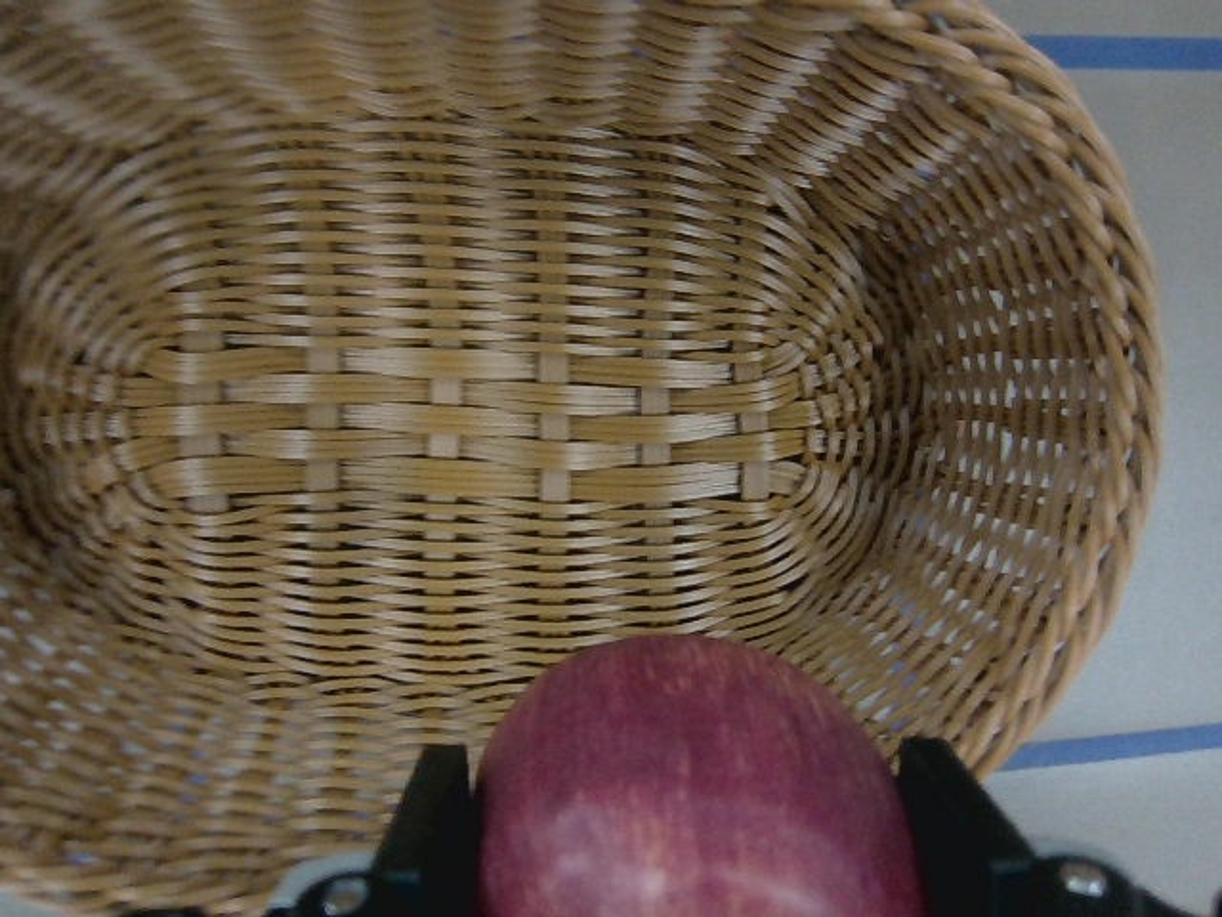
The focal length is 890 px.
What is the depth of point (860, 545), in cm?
29.3
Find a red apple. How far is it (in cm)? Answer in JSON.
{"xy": [669, 774], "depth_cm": 12.8}
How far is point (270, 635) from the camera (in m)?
0.27
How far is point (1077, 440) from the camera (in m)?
0.25
